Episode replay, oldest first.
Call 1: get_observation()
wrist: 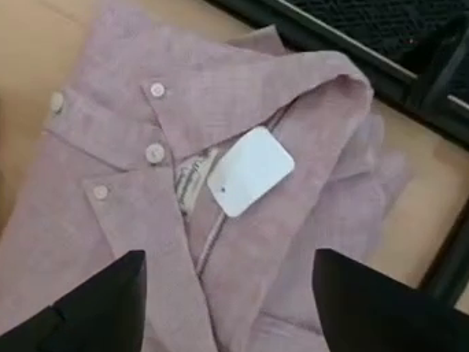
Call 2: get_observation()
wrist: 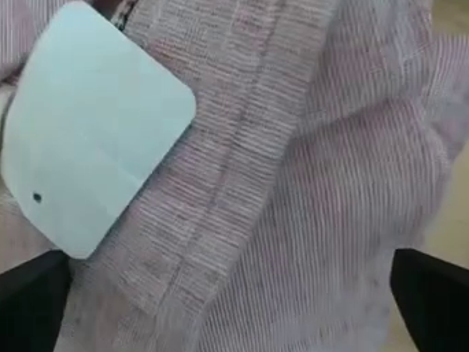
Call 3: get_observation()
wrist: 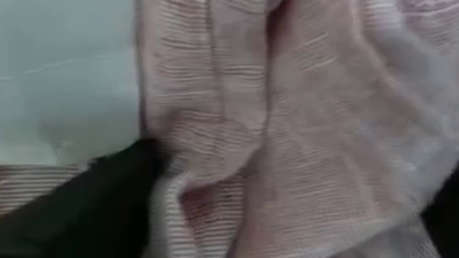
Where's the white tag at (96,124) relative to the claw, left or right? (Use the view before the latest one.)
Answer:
Left
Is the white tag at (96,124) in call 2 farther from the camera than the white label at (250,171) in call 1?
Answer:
No
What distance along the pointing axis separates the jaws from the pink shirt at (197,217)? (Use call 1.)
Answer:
6.2 inches
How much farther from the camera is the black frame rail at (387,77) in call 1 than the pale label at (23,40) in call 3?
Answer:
9.0 inches
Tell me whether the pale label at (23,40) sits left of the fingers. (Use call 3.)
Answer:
Yes
